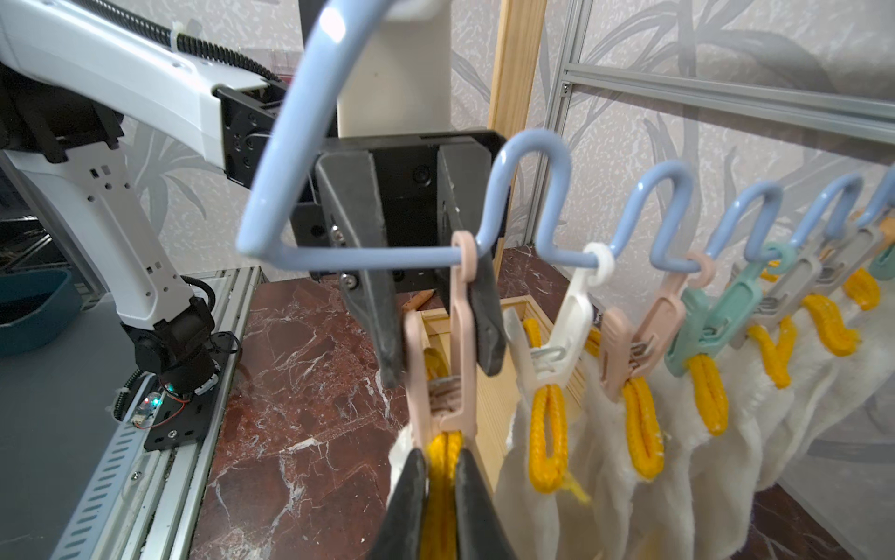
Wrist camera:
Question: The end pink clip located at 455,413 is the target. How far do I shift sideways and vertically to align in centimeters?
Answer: right by 0.5 cm, up by 1.3 cm

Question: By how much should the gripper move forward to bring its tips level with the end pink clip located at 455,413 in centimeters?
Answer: 0.5 cm

